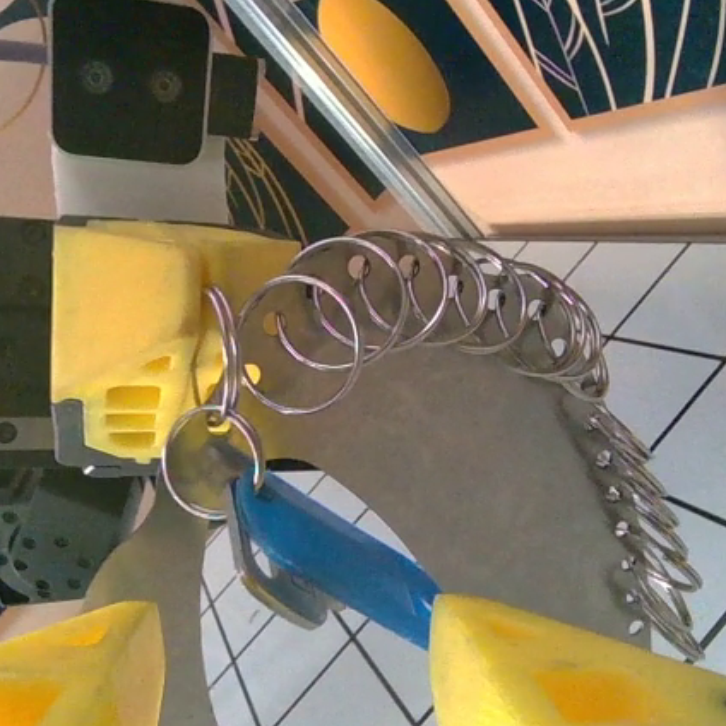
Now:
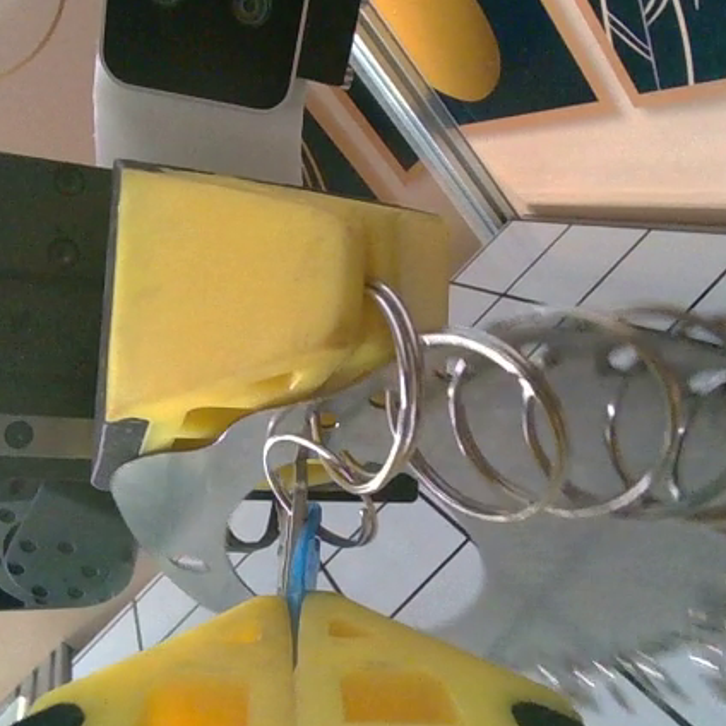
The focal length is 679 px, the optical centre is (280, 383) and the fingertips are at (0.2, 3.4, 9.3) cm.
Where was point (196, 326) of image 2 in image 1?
[106, 332]
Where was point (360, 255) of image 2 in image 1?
[198, 271]
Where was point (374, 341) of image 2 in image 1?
[214, 328]
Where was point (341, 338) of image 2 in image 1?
[188, 328]
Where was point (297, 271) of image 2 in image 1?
[159, 286]
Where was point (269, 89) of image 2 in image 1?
[186, 148]
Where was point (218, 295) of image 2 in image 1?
[119, 310]
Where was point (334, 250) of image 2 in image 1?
[180, 269]
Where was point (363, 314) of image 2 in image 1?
[201, 310]
